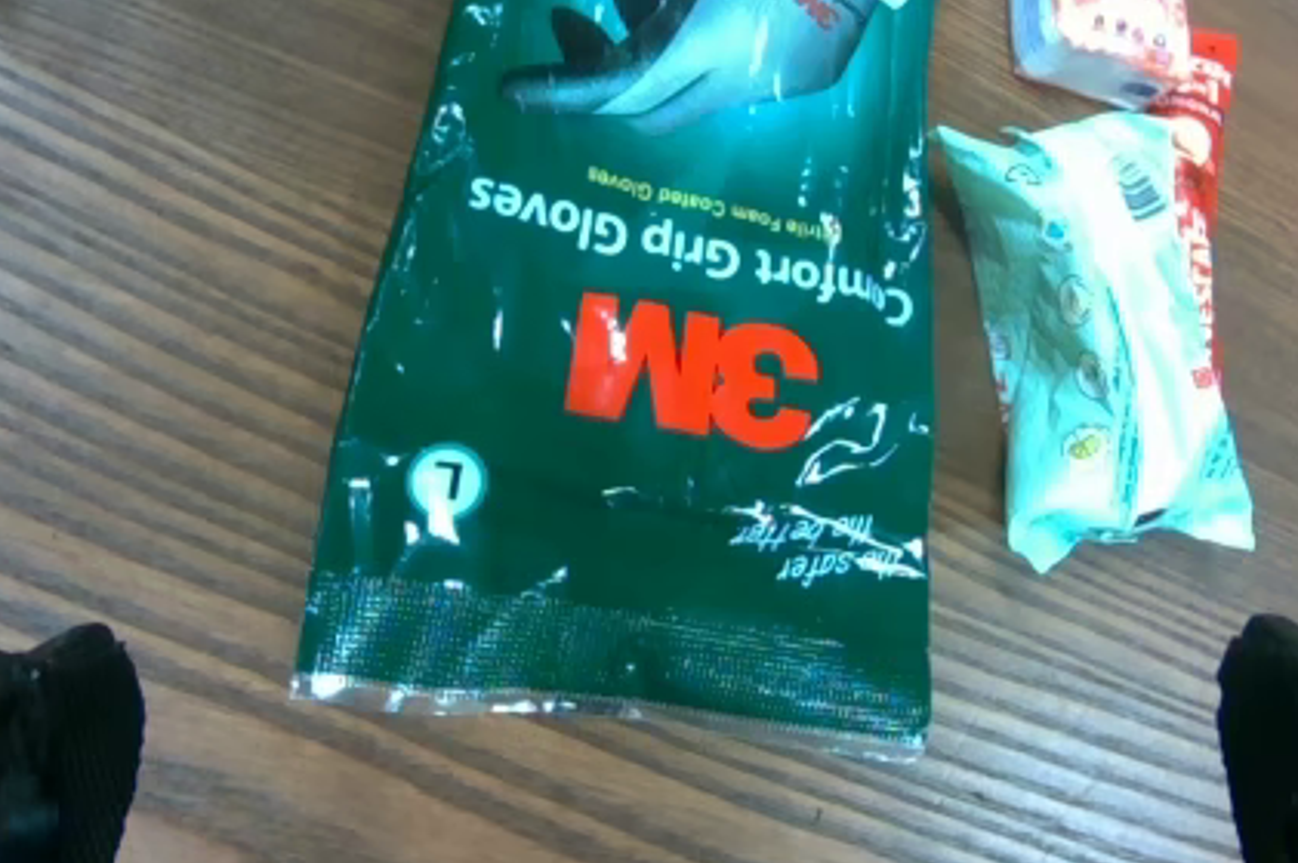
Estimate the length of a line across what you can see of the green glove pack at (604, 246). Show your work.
Real size: about 13.2 cm
Opposite edges: (392, 236), (928, 262)
Apparent size = sqrt((928 - 392)^2 + (262 - 236)^2) = 537 px
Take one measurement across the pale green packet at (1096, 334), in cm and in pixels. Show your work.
Real size: about 11.1 cm
Opposite edges: (1060, 128), (1133, 538)
Apparent size = sqrt((1133 - 1060)^2 + (538 - 128)^2) = 416 px
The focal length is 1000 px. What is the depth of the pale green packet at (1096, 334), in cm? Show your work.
Distance from the camera = focal length * real size / apparent size = 1000 * 11.1 / 416 = 26.7 cm
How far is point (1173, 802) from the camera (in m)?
0.270
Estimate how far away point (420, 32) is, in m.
0.242
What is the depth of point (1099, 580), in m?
0.278
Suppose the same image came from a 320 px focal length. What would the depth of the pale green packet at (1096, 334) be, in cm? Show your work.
Distance from the camera = focal length * real size / apparent size = 320 * 11.1 / 416 = 8.5 cm
